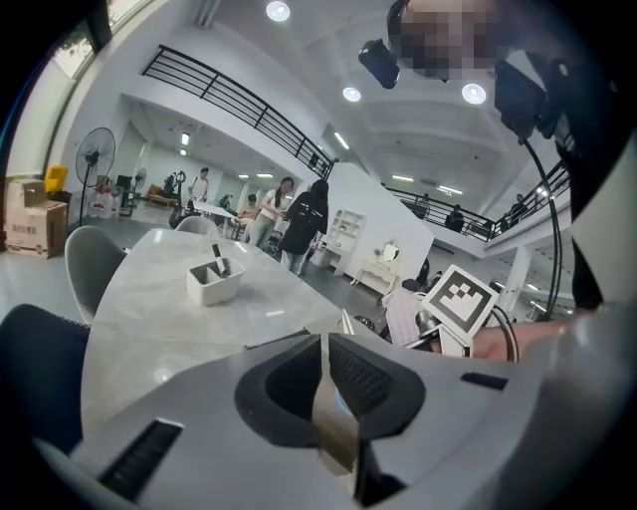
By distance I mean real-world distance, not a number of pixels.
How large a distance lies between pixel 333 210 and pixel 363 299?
276.2 centimetres

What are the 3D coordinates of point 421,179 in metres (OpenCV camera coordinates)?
(4.825, -3.722, 5.924)

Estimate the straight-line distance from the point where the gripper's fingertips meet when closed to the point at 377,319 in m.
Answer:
2.632

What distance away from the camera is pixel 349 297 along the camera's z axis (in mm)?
2867

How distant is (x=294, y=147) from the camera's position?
3.650 meters

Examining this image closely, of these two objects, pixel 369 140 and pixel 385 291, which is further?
pixel 369 140

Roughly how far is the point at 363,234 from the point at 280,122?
12.431 feet

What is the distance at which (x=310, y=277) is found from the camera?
3133 millimetres

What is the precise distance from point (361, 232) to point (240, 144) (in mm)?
3822

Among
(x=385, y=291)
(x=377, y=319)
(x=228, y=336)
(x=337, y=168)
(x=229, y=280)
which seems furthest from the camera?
(x=337, y=168)

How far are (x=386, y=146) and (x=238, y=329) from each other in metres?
7.480

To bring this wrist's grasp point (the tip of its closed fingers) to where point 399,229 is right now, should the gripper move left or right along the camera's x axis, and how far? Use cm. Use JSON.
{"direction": "right", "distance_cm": 197.1}

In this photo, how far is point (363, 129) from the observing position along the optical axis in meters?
4.849

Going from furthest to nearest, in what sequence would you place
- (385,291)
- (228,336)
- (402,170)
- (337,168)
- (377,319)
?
(402,170) > (337,168) > (385,291) > (377,319) > (228,336)

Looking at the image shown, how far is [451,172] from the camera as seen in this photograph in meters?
4.420

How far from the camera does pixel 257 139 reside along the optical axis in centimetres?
283.2

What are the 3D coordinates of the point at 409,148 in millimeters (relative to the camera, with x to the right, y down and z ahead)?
(3509, -4292, 4650)

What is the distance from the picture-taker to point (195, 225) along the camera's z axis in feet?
2.807

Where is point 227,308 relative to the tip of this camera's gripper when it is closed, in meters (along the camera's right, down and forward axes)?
(-0.236, 0.071, 0.212)

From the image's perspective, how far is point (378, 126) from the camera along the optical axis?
4313mm

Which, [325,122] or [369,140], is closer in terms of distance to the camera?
[325,122]

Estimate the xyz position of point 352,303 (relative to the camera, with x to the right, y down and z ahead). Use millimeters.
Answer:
(587, 841, 2643)

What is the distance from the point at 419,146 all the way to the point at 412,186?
2.563 metres

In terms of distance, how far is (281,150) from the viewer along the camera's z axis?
3.348 metres

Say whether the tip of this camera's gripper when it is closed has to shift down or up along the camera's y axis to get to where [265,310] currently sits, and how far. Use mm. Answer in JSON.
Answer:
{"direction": "down", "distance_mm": 93}

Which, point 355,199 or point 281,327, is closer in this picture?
point 281,327

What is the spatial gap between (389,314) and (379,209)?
3221 mm
